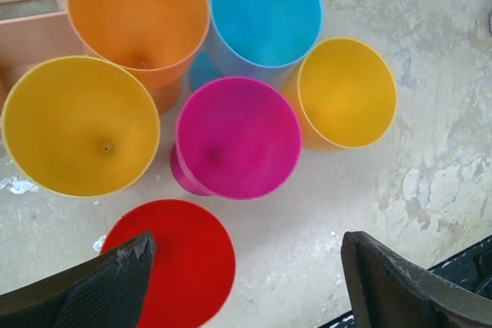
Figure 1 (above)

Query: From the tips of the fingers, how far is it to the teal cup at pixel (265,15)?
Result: It measures 231 mm.
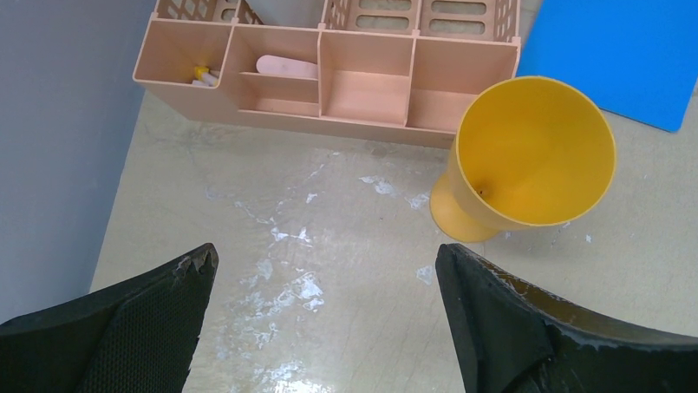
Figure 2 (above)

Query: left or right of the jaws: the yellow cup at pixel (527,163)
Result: For the yellow cup at pixel (527,163), it's right.
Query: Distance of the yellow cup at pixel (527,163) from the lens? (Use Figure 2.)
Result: 266 mm from the camera.
